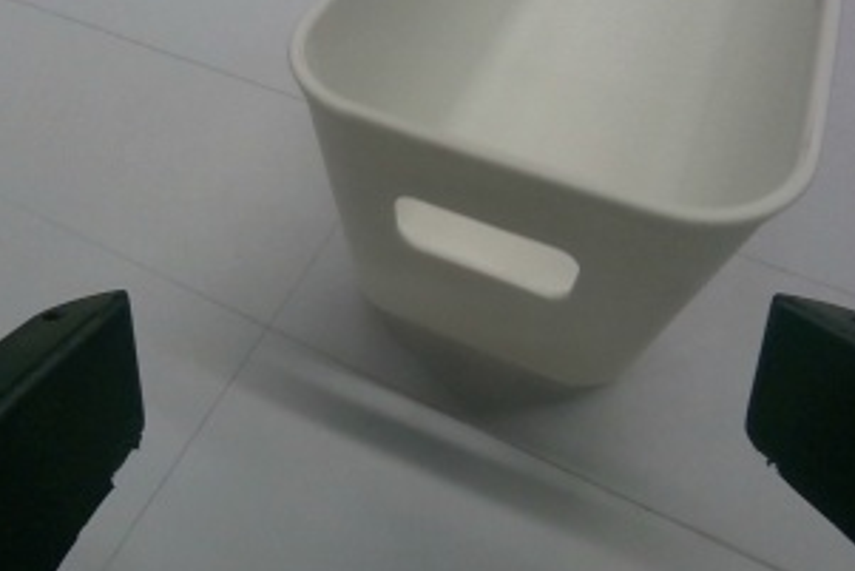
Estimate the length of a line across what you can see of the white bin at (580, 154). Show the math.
Physical size: about 9.1 cm
Edges: (325, 166), (813, 166)
Size in pixels = 813 - 325 = 488 px
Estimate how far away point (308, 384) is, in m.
0.19
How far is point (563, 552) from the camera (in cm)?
16.3
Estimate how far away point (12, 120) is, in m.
0.25
